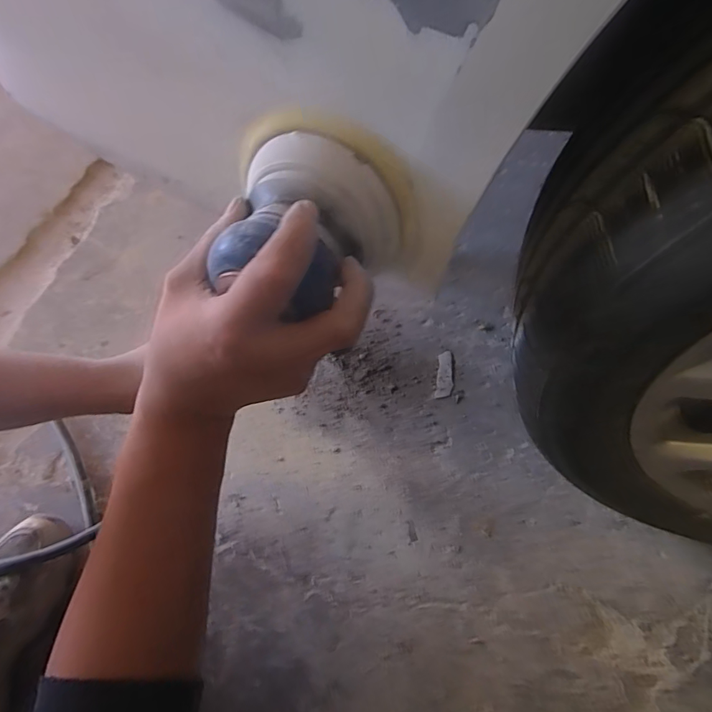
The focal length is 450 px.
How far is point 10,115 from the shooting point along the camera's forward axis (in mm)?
1173

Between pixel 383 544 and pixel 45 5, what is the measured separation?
591 mm

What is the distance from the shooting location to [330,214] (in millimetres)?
236

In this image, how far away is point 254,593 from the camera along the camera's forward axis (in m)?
0.550

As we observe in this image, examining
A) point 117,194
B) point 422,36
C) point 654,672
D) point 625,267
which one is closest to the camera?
point 422,36

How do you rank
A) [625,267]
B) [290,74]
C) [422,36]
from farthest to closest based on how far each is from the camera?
1. [625,267]
2. [290,74]
3. [422,36]

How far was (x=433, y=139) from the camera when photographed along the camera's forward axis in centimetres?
22.4

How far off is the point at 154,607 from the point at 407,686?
35.9cm

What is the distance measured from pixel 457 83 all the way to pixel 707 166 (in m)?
0.129

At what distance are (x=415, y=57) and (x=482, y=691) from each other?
57.8 centimetres

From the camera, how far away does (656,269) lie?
0.246 metres

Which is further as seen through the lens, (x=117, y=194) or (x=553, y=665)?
(x=117, y=194)

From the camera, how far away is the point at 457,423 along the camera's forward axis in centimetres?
65.2

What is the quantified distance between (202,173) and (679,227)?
308 millimetres

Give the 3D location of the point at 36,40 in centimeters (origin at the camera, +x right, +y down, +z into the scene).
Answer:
(-23.4, -23.1, 33.0)

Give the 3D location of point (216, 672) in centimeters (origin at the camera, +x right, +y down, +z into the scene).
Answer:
(-15.5, 35.3, 50.3)

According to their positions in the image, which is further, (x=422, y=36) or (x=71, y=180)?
(x=71, y=180)

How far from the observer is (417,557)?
0.557 metres

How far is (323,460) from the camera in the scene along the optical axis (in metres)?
0.633

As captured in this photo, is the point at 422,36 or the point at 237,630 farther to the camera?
the point at 237,630

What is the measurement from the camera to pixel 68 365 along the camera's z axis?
0.325 metres

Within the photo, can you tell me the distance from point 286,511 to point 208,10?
0.531m

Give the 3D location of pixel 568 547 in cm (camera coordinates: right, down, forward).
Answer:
(26.2, 23.6, 55.6)
